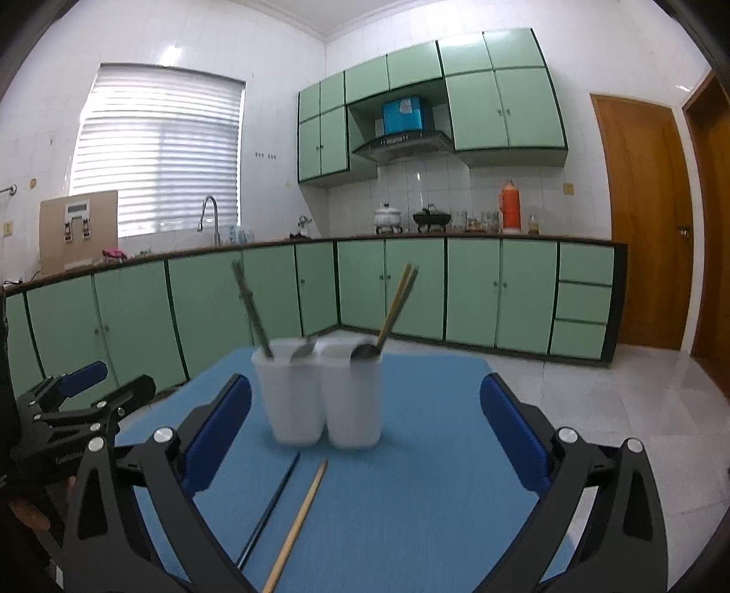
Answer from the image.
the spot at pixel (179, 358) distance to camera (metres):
1.27
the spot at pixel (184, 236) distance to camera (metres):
1.68
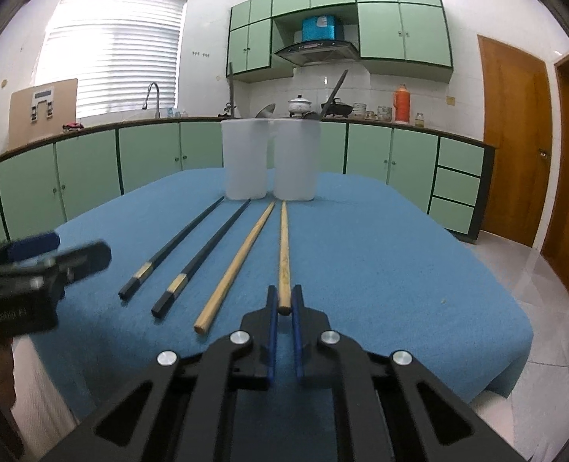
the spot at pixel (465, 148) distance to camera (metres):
1.22
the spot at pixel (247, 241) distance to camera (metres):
0.21
